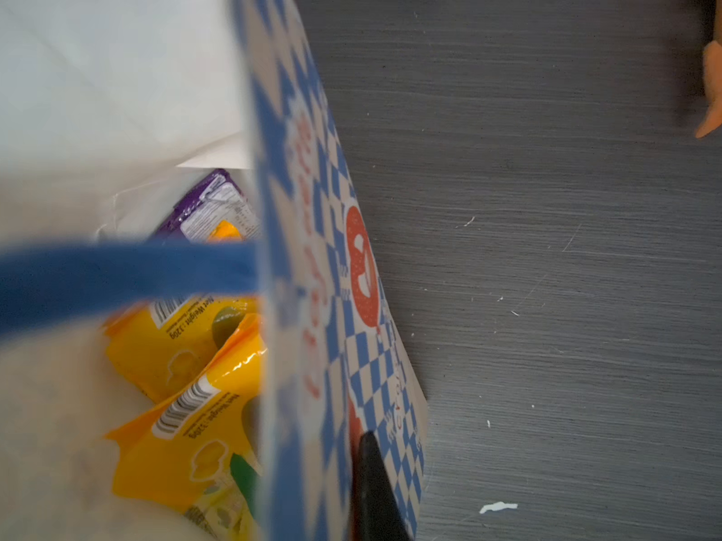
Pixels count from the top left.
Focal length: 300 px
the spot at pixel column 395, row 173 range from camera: 11.2 inches
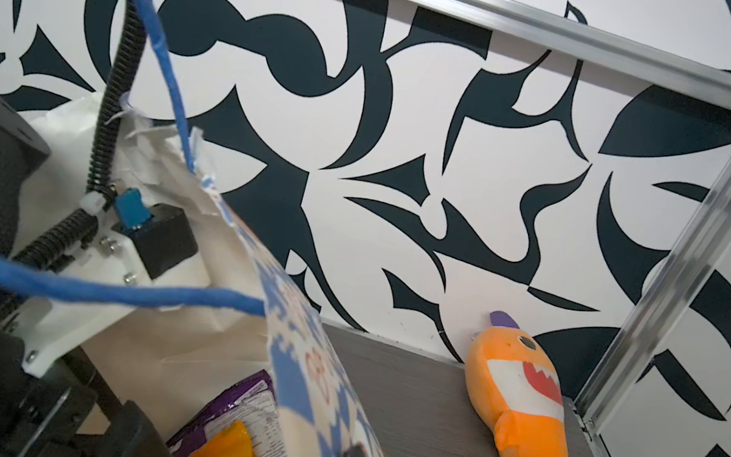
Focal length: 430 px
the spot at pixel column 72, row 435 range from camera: 7.0 inches
